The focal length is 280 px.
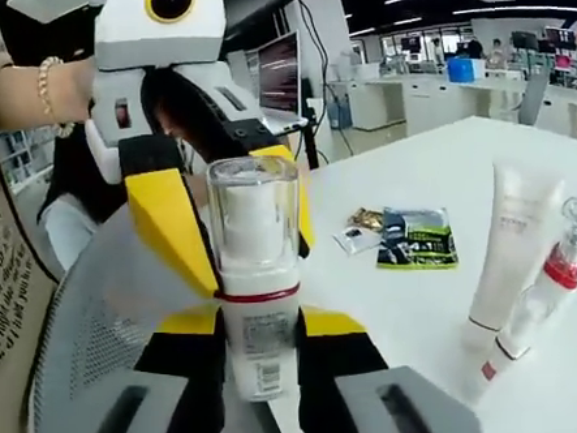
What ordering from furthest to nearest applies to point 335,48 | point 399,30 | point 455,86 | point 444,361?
point 399,30 > point 335,48 > point 455,86 > point 444,361

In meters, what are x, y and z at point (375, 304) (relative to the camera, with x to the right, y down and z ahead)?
(0.104, 0.106, 0.304)

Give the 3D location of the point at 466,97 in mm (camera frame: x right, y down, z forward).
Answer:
(1760, -1073, 2053)

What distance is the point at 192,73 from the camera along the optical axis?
5.32 inches

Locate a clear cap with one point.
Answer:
(257, 266)

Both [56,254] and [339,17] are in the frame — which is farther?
[339,17]

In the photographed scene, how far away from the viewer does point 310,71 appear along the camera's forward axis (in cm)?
391.7

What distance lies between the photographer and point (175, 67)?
132 mm

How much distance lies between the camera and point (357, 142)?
3.212m

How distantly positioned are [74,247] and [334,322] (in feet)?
2.095

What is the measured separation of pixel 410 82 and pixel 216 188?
10.406 ft

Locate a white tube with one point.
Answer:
[511,244]

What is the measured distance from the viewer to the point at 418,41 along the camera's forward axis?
423.4 cm

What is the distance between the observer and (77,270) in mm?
186

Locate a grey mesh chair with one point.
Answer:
(97, 330)

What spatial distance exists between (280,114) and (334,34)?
4.057m

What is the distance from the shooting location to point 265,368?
0.099 m

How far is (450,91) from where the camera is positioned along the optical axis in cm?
210.4

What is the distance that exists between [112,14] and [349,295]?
0.350 meters

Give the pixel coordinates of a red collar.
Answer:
(552, 266)

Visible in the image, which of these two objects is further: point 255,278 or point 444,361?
point 444,361
